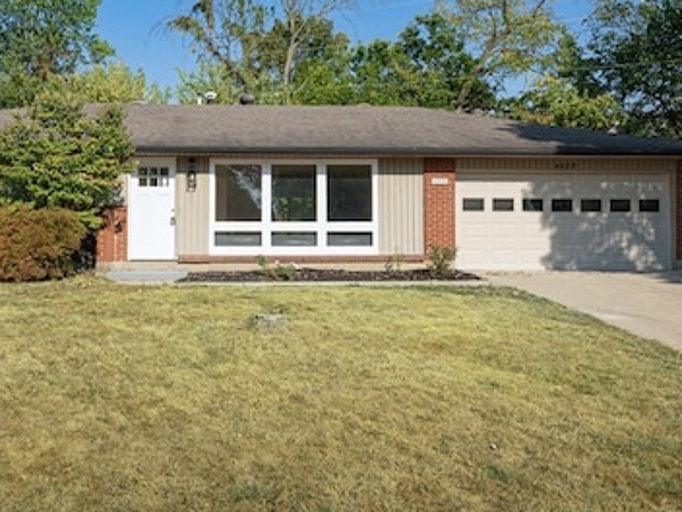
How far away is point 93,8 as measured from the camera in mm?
34203

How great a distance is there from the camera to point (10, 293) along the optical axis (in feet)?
30.3

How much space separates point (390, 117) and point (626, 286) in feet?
24.1

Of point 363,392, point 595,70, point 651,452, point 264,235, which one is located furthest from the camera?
point 595,70

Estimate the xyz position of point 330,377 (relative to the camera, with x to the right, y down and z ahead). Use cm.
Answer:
(-10, 92, 525)

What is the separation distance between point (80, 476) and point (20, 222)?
8.81m

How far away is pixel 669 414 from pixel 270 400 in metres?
2.58

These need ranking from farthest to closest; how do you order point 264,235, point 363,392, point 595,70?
1. point 595,70
2. point 264,235
3. point 363,392

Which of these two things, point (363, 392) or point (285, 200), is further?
point (285, 200)

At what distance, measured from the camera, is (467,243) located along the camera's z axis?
14414mm

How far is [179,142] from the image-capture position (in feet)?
42.8

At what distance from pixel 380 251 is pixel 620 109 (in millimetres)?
18916

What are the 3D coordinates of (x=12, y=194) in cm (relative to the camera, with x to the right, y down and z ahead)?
(-614, -113, 1189)

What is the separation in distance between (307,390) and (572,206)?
11119 mm

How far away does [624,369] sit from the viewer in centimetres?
583

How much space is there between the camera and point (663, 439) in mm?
4207

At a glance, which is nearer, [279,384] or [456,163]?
[279,384]

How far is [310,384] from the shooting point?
5.03m

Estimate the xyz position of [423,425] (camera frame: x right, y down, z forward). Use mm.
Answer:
(483, 1028, 4264)

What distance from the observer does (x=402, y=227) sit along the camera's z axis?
45.9 feet

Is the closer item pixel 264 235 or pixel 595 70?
pixel 264 235

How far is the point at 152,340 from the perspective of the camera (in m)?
6.33

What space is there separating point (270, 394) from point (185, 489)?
1.55 metres
